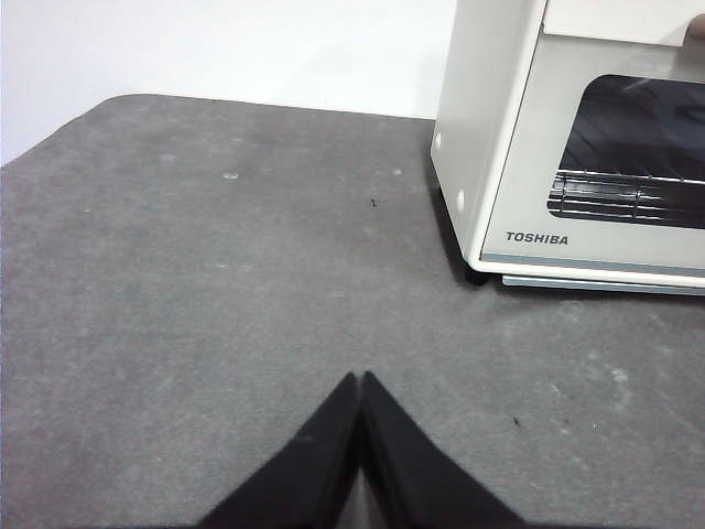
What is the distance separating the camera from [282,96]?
68.8cm

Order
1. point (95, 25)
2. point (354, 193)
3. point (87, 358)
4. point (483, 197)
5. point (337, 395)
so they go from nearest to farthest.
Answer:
point (337, 395)
point (87, 358)
point (483, 197)
point (354, 193)
point (95, 25)

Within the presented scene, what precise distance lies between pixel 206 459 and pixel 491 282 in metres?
0.239

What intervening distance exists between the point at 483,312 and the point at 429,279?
4.9 centimetres

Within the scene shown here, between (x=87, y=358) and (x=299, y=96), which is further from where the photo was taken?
(x=299, y=96)

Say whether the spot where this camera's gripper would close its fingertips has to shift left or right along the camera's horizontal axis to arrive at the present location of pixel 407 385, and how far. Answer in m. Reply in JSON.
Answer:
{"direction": "right", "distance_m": 0.026}

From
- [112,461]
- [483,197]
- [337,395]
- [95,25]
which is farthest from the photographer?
[95,25]

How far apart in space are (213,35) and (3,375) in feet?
1.689

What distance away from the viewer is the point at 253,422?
0.848ft

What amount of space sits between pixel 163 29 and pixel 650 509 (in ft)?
2.281

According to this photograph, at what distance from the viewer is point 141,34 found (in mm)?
641

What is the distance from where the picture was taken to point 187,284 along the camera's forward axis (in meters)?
0.348

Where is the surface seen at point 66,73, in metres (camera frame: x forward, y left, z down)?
(0.663, 0.388, -0.253)

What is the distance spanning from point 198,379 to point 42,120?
1.985 ft

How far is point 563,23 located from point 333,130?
413mm

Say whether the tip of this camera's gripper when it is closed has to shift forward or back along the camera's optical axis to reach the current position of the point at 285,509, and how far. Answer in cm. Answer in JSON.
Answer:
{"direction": "back", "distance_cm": 5.3}

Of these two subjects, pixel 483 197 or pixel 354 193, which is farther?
pixel 354 193

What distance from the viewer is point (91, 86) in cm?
67.4

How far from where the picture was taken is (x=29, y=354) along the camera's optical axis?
28.3 cm

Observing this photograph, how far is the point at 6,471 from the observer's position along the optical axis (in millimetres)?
224

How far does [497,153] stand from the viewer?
30.2cm

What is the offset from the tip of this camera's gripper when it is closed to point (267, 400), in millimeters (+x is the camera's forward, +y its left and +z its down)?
(148, 52, 44)

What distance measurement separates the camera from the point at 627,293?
1.268 feet

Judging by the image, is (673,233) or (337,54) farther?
(337,54)

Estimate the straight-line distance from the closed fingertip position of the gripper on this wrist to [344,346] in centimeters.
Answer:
19.0

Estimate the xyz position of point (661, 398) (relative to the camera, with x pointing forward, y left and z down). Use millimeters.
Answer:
(300, -179, 79)

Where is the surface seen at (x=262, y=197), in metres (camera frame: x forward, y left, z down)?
(0.468, 0.092, -0.063)
